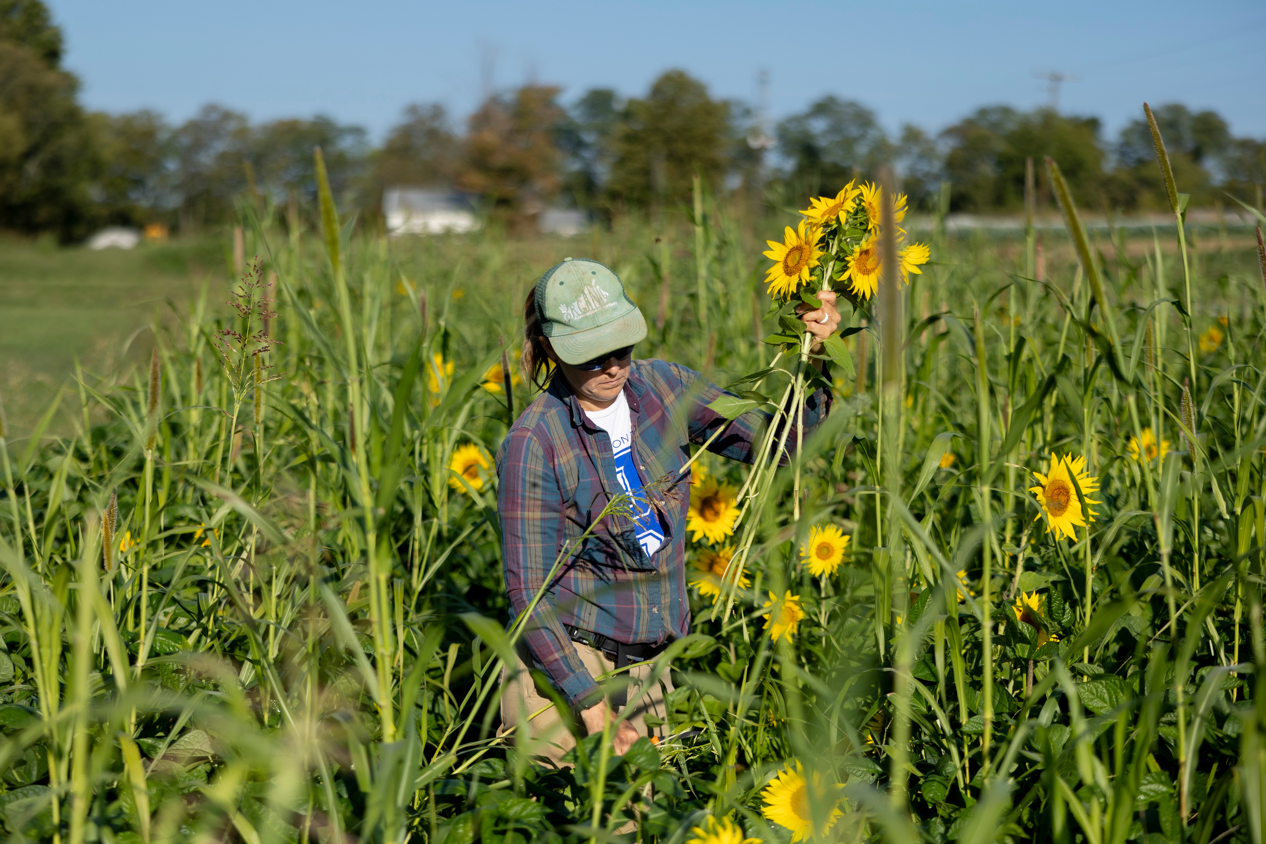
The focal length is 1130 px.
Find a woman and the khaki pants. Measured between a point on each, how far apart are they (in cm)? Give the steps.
Woman: pixel (580, 478), depth ~ 200.1 cm
Khaki pants: pixel (550, 718), depth ~ 204.4 cm
Gap across the image ~ 43.6 cm
Depth gap = 204.4 - 200.1 = 4.3 cm
Distance = sqrt(gap across the image**2 + depth gap**2) = sqrt(43.6**2 + 4.3**2) = 43.8 cm
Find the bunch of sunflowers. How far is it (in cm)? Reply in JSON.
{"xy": [840, 246], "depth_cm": 176.8}
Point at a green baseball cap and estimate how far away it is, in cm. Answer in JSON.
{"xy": [586, 310], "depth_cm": 189.7}
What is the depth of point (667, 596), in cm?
202.6
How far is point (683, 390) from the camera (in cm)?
214.8
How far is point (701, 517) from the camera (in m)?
2.240
